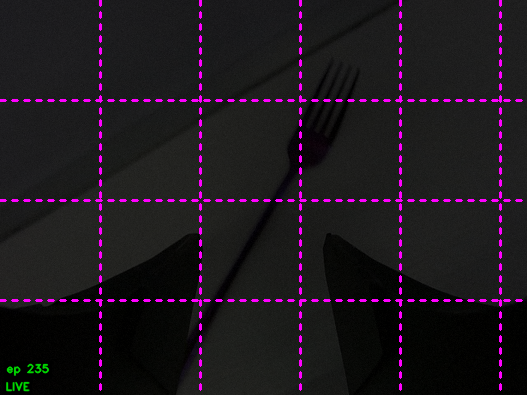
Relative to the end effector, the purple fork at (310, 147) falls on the right.
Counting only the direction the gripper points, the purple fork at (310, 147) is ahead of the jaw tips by 6.2 centimetres.
